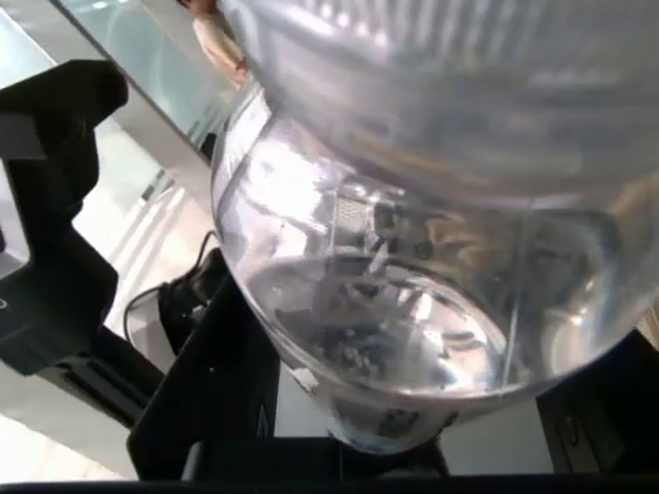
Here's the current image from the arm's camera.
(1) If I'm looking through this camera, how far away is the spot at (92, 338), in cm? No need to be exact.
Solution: approximately 32cm
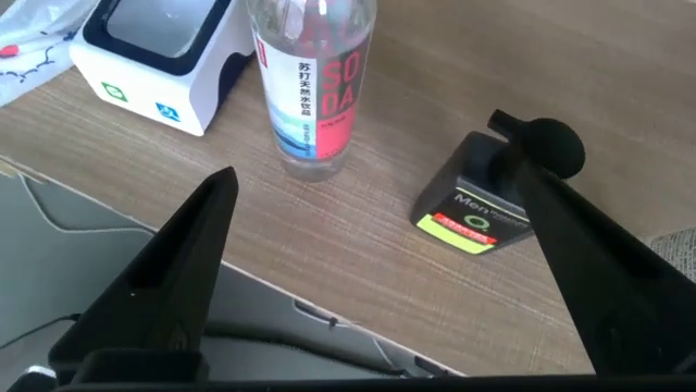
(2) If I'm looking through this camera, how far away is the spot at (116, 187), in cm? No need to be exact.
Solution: approximately 27cm
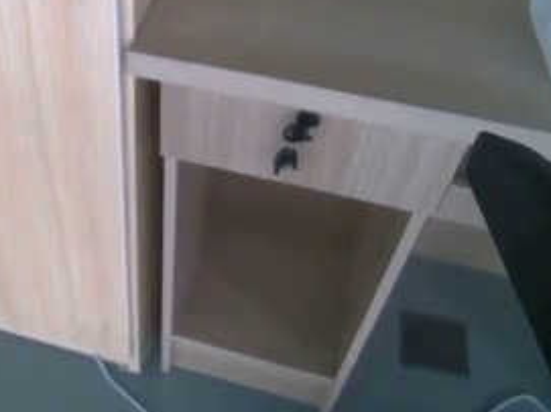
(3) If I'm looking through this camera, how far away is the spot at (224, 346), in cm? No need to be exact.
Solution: approximately 98cm
